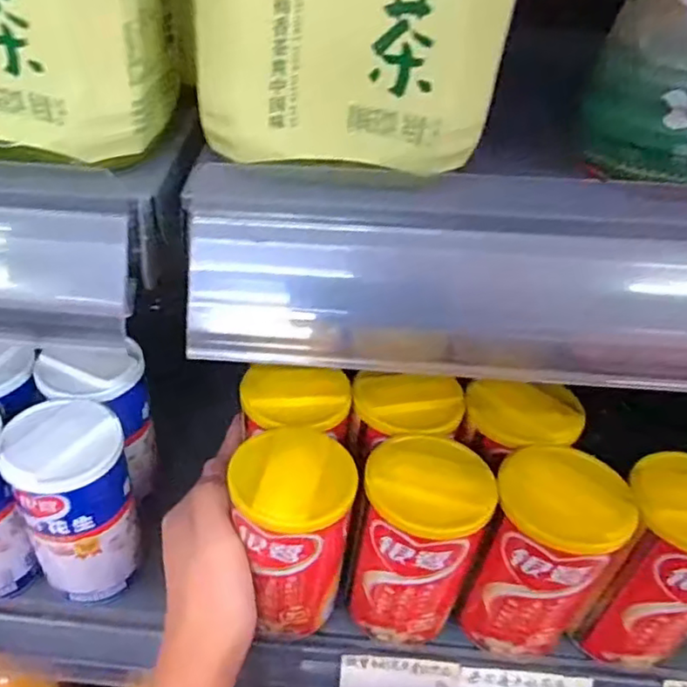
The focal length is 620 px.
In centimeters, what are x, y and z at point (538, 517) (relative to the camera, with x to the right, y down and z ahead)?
(9.2, 8.5, 30.3)

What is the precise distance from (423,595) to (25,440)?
229mm

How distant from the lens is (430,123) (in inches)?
7.57

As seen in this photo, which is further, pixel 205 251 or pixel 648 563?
pixel 648 563

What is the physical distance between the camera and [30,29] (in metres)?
0.172

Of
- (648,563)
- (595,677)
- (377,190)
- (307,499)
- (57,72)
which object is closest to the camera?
(57,72)

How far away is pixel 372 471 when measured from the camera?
31.5 centimetres

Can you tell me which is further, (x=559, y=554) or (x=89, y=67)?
(x=559, y=554)

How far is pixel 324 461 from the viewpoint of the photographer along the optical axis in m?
0.317

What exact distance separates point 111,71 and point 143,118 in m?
0.018

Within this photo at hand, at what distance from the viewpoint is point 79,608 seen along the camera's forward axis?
353mm

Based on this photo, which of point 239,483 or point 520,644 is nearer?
point 239,483

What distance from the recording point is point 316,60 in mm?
183

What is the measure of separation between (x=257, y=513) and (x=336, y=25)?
20.5 centimetres

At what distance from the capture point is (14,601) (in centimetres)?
35.1

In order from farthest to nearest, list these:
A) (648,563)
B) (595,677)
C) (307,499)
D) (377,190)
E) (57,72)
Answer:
(595,677)
(648,563)
(307,499)
(377,190)
(57,72)

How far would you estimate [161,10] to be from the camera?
0.670ft

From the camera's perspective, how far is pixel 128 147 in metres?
0.199

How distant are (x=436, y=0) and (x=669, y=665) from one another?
0.384 meters

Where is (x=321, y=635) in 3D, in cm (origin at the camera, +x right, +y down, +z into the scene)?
(-1.4, 17.7, 35.7)

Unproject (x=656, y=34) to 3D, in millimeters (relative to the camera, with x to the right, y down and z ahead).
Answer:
(87, -86, 200)

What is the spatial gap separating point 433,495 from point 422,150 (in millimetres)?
172
